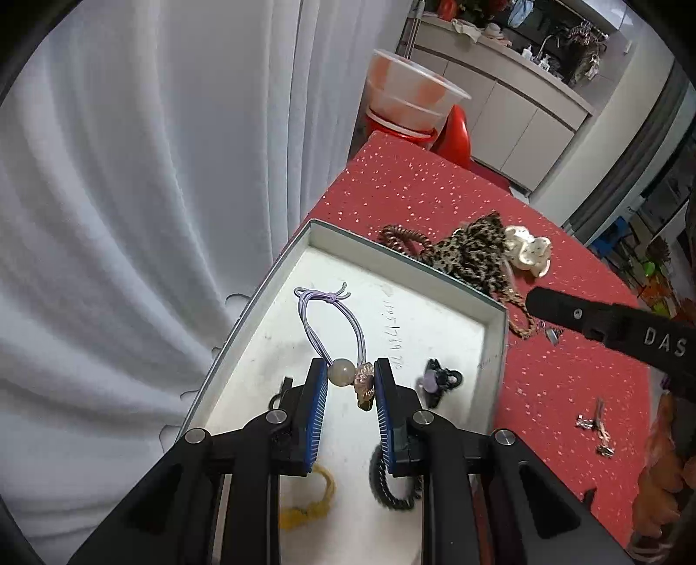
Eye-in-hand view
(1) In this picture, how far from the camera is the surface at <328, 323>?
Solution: 8.9 in
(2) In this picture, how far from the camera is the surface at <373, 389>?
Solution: 4.8 in
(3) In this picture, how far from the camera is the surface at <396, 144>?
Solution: 16.0 in
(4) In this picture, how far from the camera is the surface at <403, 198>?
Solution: 13.1 in
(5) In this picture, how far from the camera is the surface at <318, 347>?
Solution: 5.4 in
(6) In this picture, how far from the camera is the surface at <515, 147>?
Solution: 49.1 in
